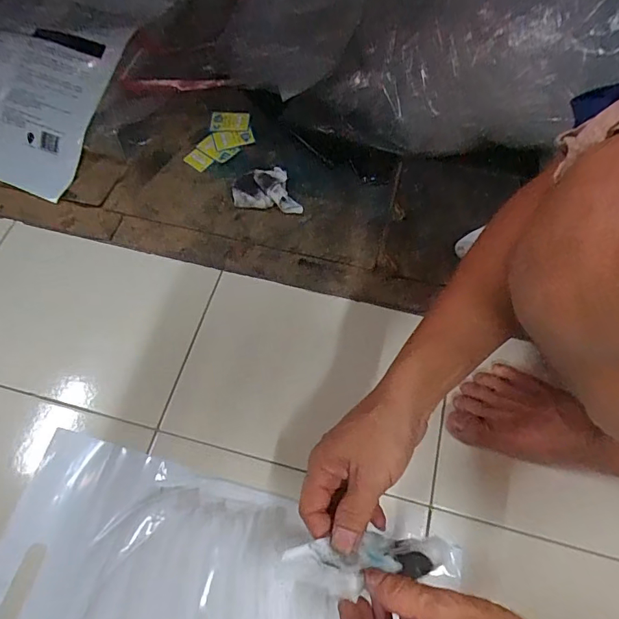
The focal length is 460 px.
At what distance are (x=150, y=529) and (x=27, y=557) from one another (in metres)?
0.123

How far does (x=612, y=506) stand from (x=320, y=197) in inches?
19.32

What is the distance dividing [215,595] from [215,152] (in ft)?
1.834

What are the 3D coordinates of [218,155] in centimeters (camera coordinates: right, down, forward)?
(-13.4, -22.7, 67.0)

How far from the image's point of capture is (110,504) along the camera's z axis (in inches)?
18.46

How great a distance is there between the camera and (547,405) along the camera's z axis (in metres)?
0.463

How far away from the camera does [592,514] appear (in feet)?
1.514

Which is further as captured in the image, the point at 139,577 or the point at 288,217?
the point at 288,217

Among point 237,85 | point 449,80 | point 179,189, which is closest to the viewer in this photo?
point 449,80

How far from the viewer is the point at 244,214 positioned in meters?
0.622

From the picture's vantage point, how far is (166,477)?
475mm

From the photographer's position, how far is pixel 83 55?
2.290 ft

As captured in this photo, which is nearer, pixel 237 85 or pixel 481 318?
pixel 481 318

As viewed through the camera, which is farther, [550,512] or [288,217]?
[288,217]

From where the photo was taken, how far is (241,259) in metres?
0.597

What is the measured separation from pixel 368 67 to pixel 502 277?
45.6 centimetres

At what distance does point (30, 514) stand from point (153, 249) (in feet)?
1.095

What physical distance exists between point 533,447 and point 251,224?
42.7 cm

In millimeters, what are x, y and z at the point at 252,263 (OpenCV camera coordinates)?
(-74, -60, 596)

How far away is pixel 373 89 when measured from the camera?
629 mm

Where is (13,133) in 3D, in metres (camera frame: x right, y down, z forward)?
(-0.448, -0.267, 0.689)

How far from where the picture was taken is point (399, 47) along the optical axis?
59.4 cm

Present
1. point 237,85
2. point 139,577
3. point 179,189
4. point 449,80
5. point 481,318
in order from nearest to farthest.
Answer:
point 481,318
point 139,577
point 449,80
point 179,189
point 237,85
